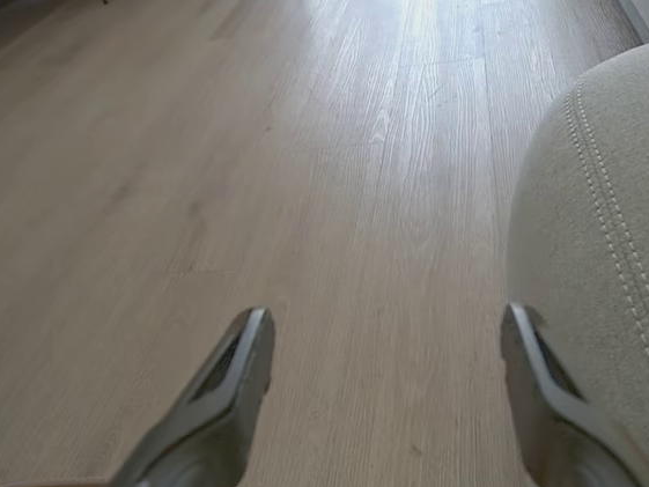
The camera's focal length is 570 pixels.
Tell which is farther away: point (169, 358) or point (163, 264). Return JSON. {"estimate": "point (163, 264)"}
Out of point (613, 340) and point (177, 325), which is closer in? Return JSON. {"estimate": "point (613, 340)"}
Would point (249, 192) be farther from the viewpoint than point (144, 60)? Return JSON. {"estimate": false}
I want to know how far point (461, 275) is from the camera. Measure in millimetres. Return JSON. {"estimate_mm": 673}
Tell me how far it is between point (169, 358) and point (177, 325). Measure in millimetres. Return JSON. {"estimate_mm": 50}
If you stretched a string from point (249, 192) straight to point (163, 264), how long would it be? Measure in millimetres. Return JSON. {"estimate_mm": 176}
how far is it point (613, 340) to point (461, 275)
Measure in millimetres. Return JSON. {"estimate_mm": 454}
